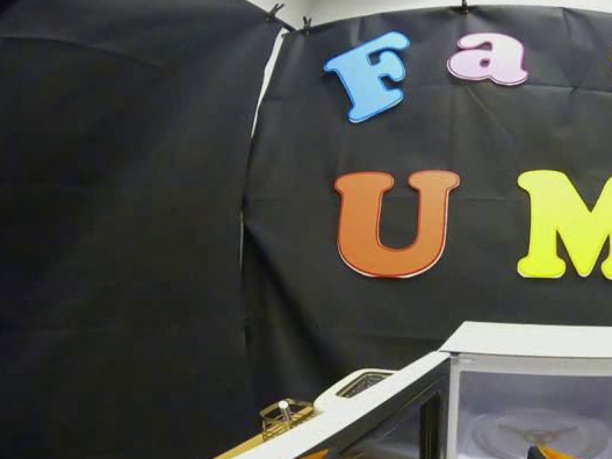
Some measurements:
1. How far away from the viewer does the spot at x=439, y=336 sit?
~765mm
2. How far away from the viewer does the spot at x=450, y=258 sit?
~797mm
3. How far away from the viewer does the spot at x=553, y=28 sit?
~769mm
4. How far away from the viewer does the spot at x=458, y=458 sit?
~378mm
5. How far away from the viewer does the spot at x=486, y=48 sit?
~860mm
